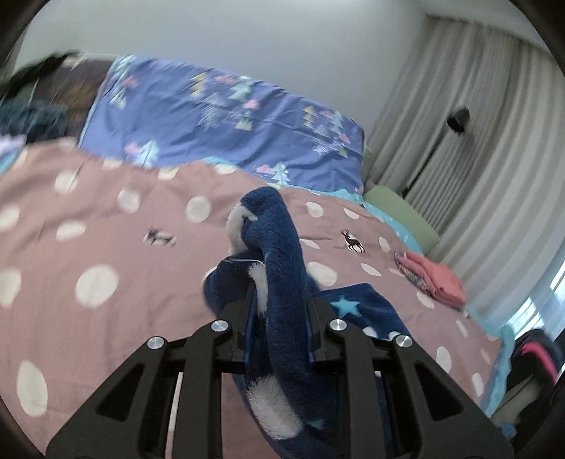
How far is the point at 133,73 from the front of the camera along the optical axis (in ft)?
1.908

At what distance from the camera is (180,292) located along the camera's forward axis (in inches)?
10.50

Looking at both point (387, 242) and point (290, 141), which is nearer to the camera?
point (387, 242)

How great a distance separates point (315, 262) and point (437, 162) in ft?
3.843

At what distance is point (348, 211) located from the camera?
84.8 cm

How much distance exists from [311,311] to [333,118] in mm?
1253

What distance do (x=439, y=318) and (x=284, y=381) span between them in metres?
0.549

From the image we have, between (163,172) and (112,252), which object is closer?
(112,252)

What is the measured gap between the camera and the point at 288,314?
89mm

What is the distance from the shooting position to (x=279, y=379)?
79mm

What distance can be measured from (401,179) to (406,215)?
14.53 inches

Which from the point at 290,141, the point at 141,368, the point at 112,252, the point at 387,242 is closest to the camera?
the point at 141,368

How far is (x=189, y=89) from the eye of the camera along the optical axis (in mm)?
728

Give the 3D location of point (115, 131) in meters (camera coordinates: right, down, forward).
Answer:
(-0.627, -0.373, 0.586)

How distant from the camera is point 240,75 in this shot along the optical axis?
0.810 m

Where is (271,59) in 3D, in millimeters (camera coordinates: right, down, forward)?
(-51, -909, 904)

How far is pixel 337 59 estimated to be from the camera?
1.015m

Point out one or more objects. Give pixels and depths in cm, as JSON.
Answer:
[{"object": "green pillow", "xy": [403, 215], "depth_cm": 107.8}, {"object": "folded blue patterned quilt", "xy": [219, 117], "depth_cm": 82.1}, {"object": "dark blue fleece garment", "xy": [279, 240], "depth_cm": 10.6}]
